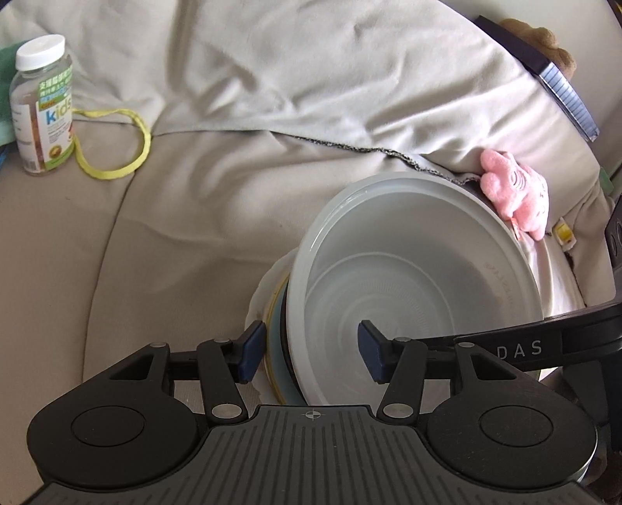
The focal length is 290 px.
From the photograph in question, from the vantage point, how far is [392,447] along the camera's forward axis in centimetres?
4.8

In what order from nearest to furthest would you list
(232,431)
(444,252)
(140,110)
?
(232,431)
(444,252)
(140,110)

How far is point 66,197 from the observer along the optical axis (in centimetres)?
23.6

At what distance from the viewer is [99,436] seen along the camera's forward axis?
4.2cm

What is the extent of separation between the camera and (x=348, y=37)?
1.017ft

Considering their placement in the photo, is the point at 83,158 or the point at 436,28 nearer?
the point at 83,158

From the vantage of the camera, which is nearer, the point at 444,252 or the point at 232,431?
the point at 232,431

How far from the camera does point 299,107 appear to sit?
0.396 m

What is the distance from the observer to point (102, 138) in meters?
0.293

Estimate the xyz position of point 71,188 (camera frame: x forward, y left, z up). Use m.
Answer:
(0.243, 0.277, 0.077)

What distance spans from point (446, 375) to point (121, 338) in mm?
240

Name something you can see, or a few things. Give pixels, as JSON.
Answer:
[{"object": "vitamin bottle", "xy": [41, 105]}]

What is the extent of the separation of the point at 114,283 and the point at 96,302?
0.026 metres

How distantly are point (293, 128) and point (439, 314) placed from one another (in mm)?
331

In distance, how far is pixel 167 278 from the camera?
0.237 m

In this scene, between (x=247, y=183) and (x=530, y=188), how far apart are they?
1.773ft

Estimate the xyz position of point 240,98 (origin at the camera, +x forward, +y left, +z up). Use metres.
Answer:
(0.369, 0.104, 0.229)

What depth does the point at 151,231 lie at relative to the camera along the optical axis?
0.256 meters
